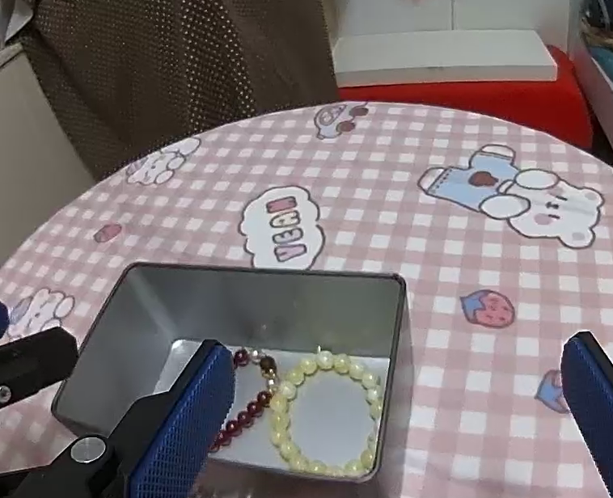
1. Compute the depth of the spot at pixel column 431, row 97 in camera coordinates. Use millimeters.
Roughly 1260 millimeters
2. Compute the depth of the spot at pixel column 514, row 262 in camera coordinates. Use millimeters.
Roughly 288 millimeters
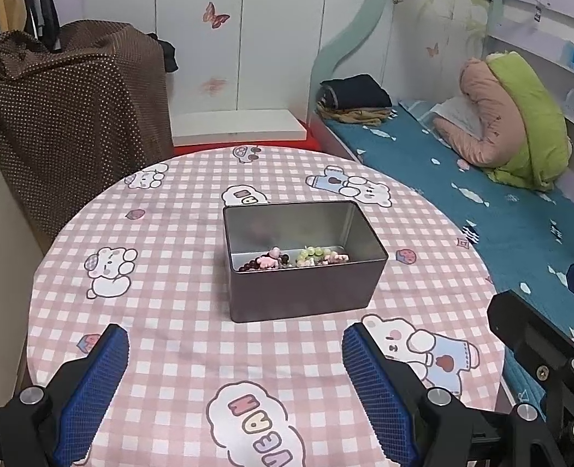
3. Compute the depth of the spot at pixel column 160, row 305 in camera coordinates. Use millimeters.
Roughly 311 millimeters
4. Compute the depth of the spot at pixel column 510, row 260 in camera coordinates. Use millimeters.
Roughly 883 millimeters
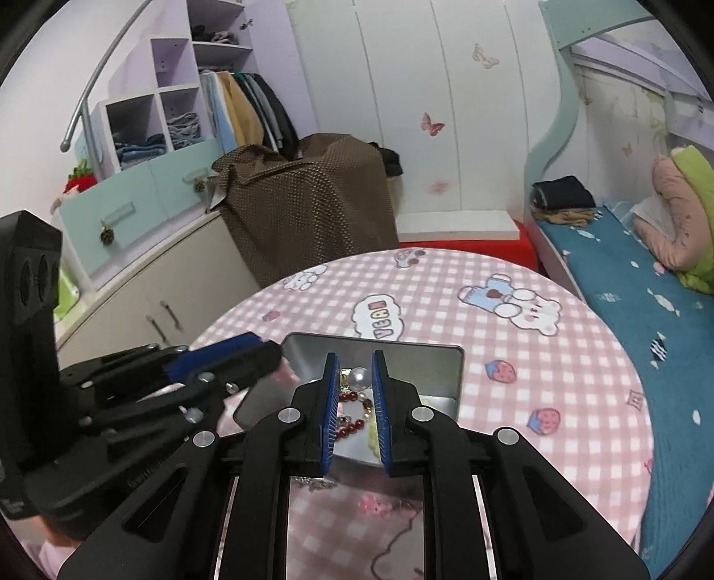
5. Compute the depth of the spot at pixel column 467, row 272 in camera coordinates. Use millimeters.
Roughly 369 millimeters
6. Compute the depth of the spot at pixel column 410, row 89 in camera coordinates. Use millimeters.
Roughly 1102 millimeters
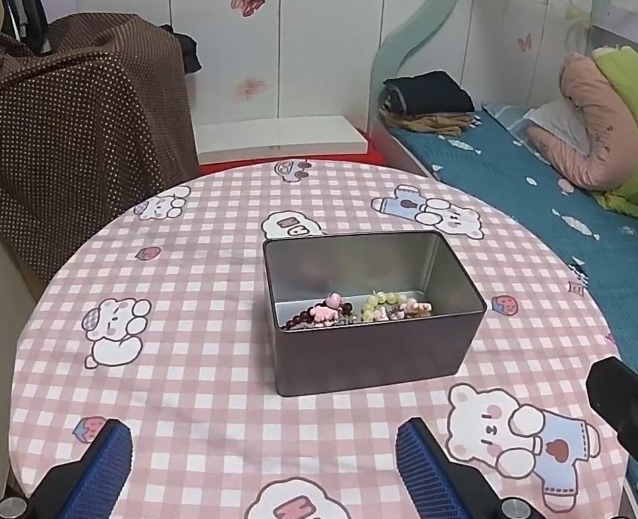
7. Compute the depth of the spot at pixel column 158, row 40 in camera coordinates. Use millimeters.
Roughly 964 millimeters
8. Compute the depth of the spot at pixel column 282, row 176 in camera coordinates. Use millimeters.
Roughly 538 millimeters
